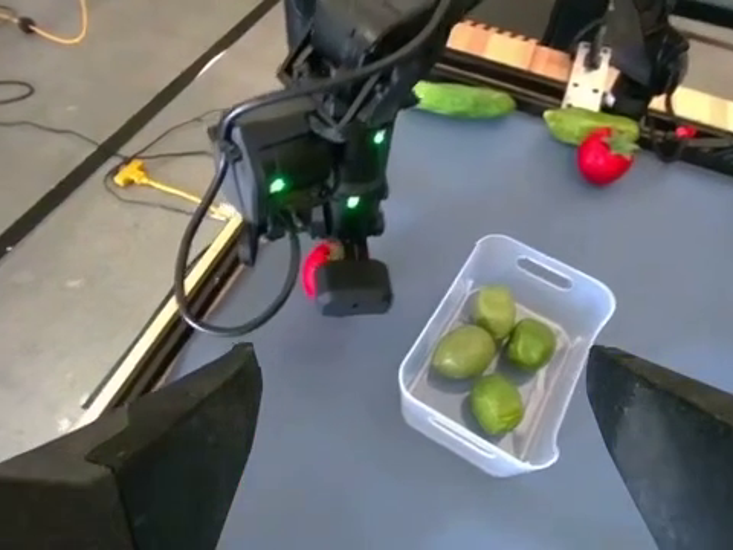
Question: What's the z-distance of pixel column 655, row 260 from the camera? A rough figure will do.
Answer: Approx. 23 inches.

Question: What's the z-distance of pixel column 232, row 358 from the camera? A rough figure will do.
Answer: Approx. 4 inches.

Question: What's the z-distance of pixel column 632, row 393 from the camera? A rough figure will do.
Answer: Approx. 3 inches.

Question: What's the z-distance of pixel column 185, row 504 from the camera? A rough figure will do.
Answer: Approx. 3 inches.

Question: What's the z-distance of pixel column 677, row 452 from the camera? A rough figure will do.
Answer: Approx. 3 inches.

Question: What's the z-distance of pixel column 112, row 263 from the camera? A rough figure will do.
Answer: Approx. 61 inches.

